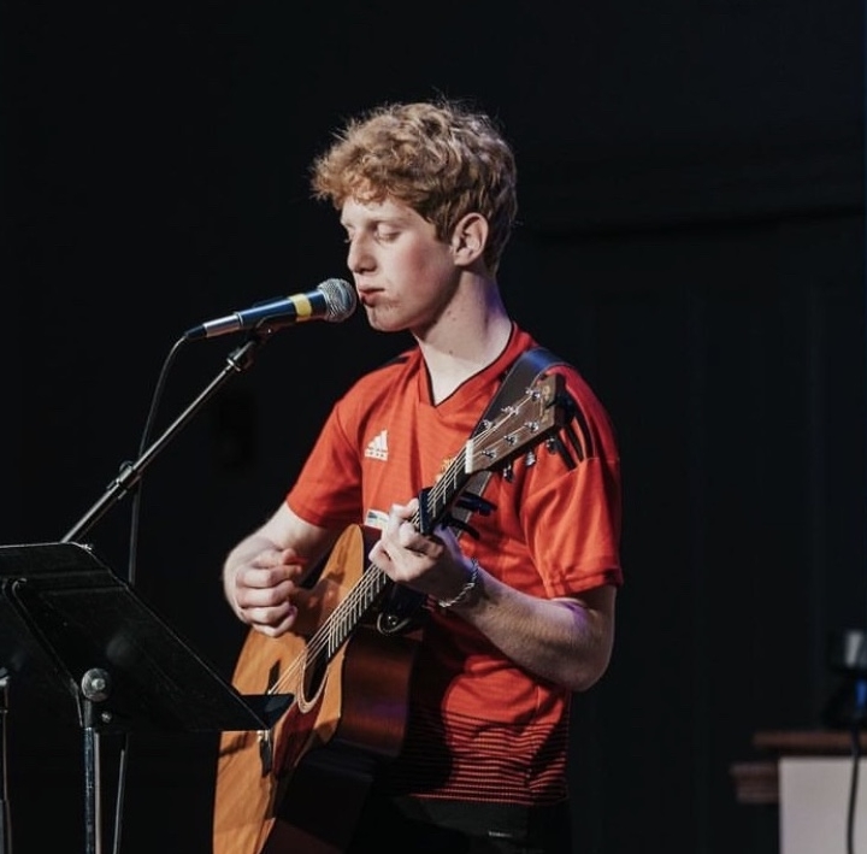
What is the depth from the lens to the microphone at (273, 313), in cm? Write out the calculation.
Opposite edges: (187, 339), (350, 283)
Actual size across the line of sight ≈ 25.2 cm
Size in the image = √((350 − 187)² + (339 − 283)²) = 172 px
Focal length ≈ 3760 px
Distance from the camera = focal length × actual size ÷ size in the image = 3760 × 25.2 ÷ 172 = 550.9 cm
